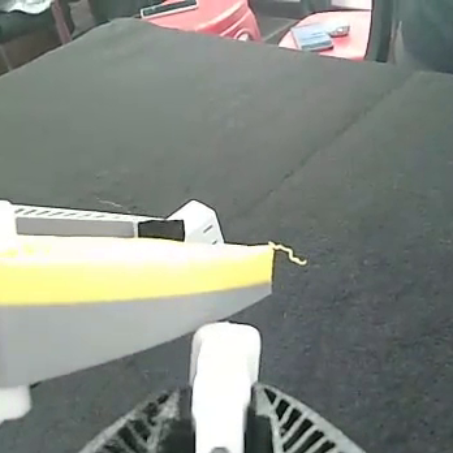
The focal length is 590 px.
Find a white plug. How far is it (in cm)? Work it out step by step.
Pixel: (221, 378)
Endpoints: (192, 399), (249, 403)
Size in the image = √((249 - 192)² + (403 - 399)²) = 57 px
Real size ≈ 1.2 cm
Distance = focal length · real size / size in the image = 590 · 1.2 / 57 = 12.4 cm
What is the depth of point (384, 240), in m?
0.34
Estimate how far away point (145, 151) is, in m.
0.46
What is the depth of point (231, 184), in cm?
40.5
